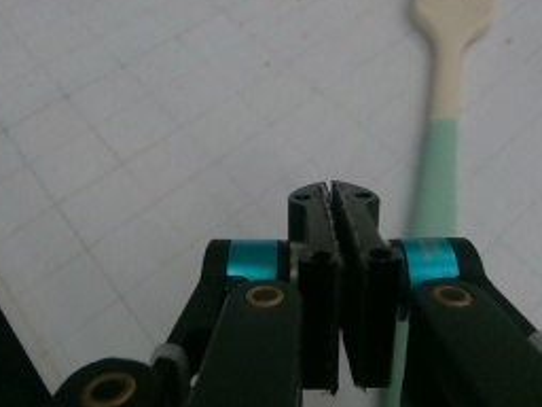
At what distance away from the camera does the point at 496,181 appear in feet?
0.484

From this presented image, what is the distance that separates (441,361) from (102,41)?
172 millimetres

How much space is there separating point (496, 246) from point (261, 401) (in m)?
0.111

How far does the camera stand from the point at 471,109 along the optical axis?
0.533ft

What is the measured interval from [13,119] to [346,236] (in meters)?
0.135

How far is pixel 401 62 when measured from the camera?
0.174 meters

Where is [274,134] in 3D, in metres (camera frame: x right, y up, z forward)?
(0.001, 0.023, 0.158)

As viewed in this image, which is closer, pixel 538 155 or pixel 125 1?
pixel 538 155

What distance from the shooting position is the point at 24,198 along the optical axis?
14.7 centimetres

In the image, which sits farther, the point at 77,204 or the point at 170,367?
the point at 77,204

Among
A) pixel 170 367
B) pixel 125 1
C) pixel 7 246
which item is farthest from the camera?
pixel 125 1

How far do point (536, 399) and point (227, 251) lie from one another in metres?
0.053

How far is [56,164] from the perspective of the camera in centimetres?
15.3

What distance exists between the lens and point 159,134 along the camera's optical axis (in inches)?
6.23

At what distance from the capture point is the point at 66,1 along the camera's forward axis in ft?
0.635

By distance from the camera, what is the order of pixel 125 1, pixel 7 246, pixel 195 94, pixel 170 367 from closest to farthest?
pixel 170 367 → pixel 7 246 → pixel 195 94 → pixel 125 1

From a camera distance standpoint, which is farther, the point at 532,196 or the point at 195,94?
the point at 195,94

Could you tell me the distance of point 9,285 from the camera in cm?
13.2

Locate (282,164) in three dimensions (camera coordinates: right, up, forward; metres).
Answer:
(0.004, 0.013, 0.152)

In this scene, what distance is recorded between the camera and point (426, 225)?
140 mm

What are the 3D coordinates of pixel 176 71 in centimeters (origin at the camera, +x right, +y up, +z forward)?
(-3.5, 5.0, 17.3)

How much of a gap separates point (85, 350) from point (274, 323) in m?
0.082

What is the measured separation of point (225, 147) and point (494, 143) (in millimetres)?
91
